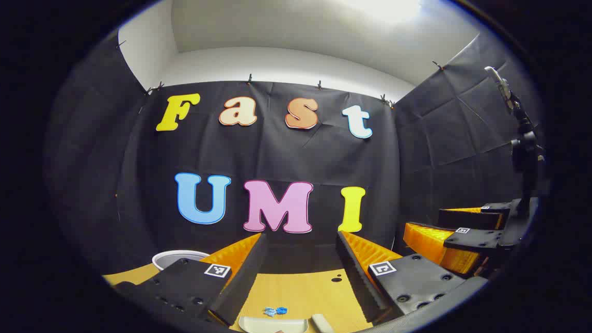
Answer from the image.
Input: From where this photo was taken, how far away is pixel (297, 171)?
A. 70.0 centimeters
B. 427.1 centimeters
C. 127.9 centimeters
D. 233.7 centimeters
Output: A
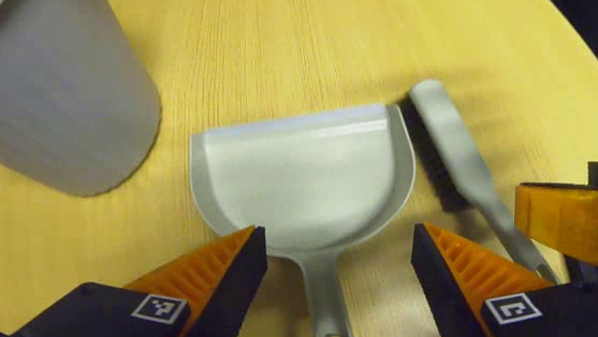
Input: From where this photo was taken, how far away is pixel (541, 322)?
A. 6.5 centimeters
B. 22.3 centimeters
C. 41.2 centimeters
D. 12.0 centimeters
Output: A
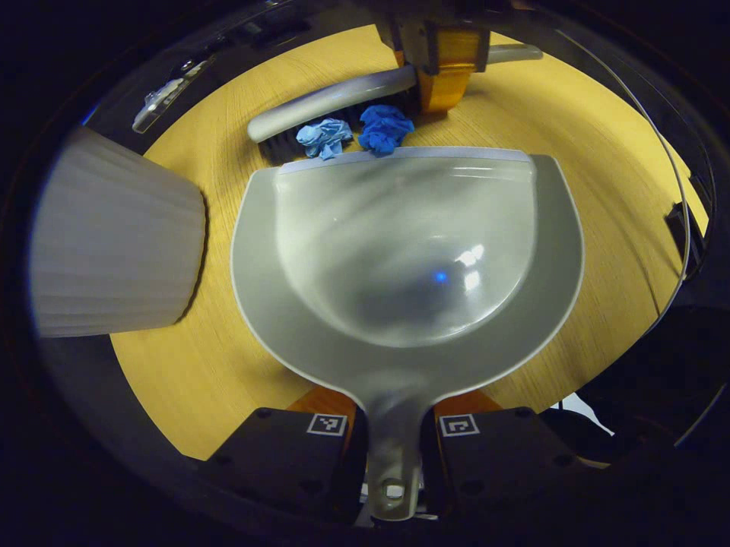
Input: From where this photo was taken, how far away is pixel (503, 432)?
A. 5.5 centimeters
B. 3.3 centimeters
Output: A
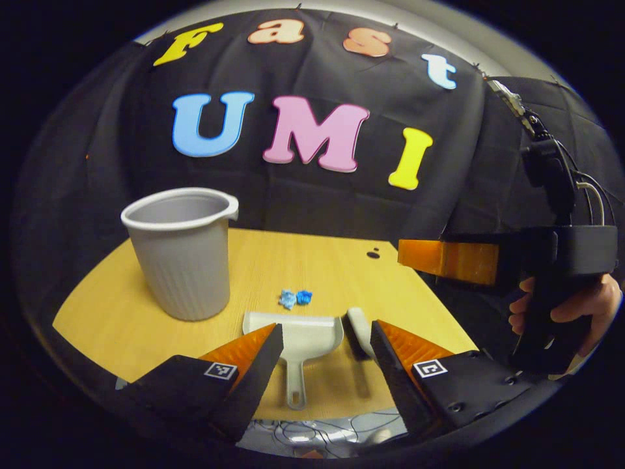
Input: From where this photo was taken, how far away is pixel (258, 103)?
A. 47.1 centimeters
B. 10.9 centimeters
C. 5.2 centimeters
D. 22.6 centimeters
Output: A
